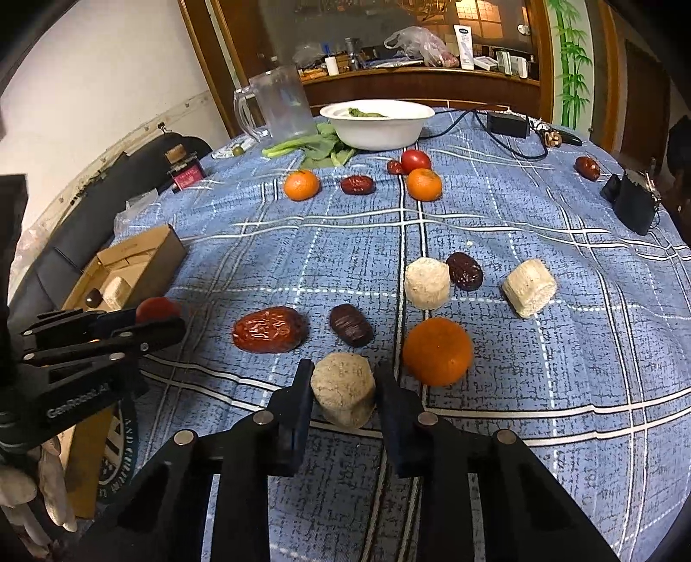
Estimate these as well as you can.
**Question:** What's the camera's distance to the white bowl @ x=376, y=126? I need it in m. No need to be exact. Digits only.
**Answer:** 0.26

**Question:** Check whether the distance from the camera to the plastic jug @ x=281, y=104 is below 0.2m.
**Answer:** No

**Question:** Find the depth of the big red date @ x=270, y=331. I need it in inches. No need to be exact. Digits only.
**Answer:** 6

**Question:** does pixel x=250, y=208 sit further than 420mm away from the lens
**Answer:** No

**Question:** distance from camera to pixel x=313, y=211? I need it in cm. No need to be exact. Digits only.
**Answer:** 24

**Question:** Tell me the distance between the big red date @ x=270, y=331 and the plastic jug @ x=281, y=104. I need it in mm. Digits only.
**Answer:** 373

